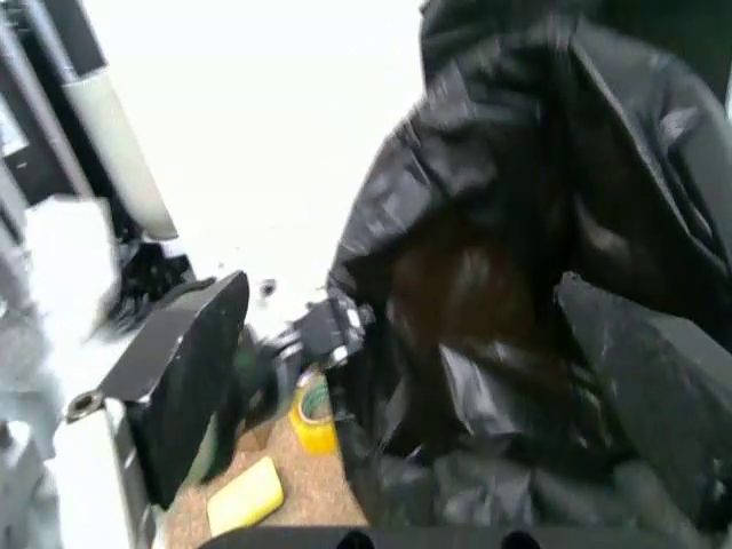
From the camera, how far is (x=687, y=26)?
344 mm

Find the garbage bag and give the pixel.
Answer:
(515,262)

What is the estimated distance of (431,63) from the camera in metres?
0.446

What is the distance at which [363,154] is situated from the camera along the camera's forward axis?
586 millimetres

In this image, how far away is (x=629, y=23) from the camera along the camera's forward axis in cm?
36.0

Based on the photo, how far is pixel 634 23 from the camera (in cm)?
35.9
